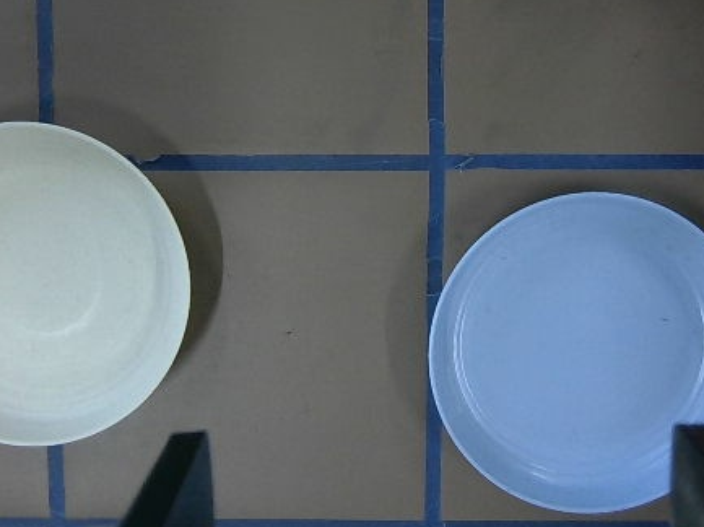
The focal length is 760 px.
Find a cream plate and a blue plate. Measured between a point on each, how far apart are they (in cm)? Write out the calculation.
Cream plate: pixel (28, 282), depth ~ 48.0 cm
Blue plate: pixel (592, 352), depth ~ 48.6 cm
Difference across the image ~ 36.3 cm
Depth difference = 48.6 - 48.0 = 0.6 cm
Straight-line distance = sqrt(difference across the image**2 + depth difference**2) = sqrt(36.3**2 + 0.6**2) = 36.3 cm
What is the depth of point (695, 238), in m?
0.468
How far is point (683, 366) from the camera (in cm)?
48.6
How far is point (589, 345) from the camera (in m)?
0.486
